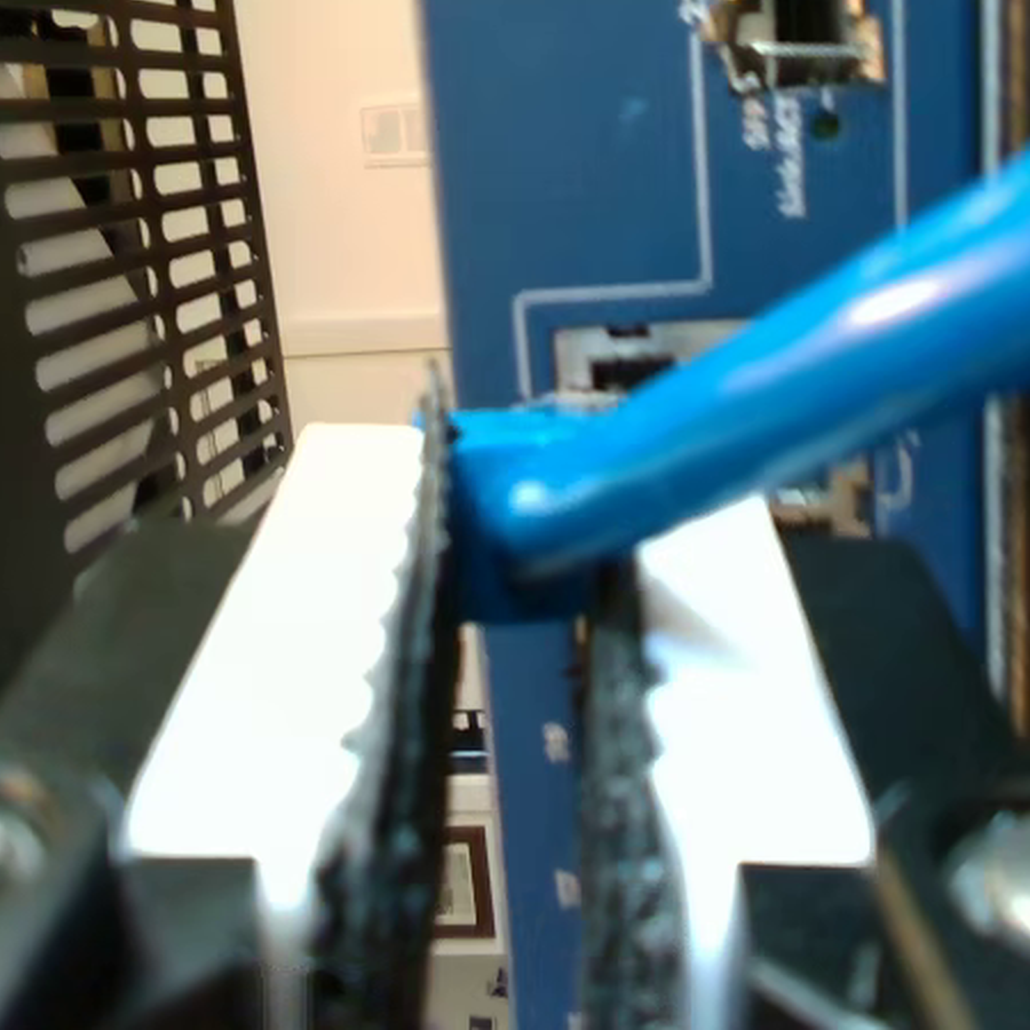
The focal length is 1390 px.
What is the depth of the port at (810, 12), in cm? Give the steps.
Physical span ≈ 1.2 cm
Edge pixels: (710, 12), (868, 12)
Apparent span = 868 - 710 = 158 px
Distance = focal length × physical span / apparent span = 1390 × 1.2 / 158 = 10.6 cm
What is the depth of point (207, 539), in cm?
9.1
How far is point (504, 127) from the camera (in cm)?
11.3
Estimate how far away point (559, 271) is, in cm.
11.6
